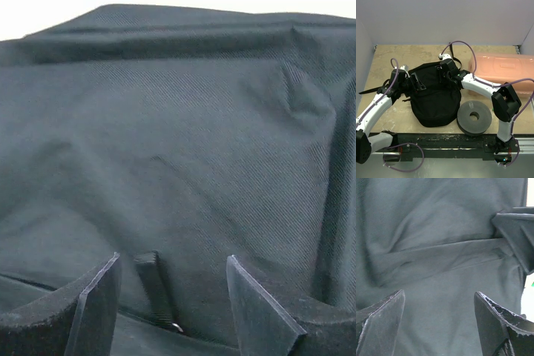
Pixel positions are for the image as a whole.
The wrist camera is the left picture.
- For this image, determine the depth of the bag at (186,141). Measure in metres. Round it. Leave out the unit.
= 0.18
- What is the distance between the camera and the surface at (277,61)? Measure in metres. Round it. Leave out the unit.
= 0.18
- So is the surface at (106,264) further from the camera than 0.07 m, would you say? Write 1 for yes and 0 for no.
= 1
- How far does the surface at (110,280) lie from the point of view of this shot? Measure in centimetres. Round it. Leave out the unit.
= 11
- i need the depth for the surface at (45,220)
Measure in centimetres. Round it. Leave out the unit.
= 20
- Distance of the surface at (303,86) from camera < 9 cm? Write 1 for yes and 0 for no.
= 0
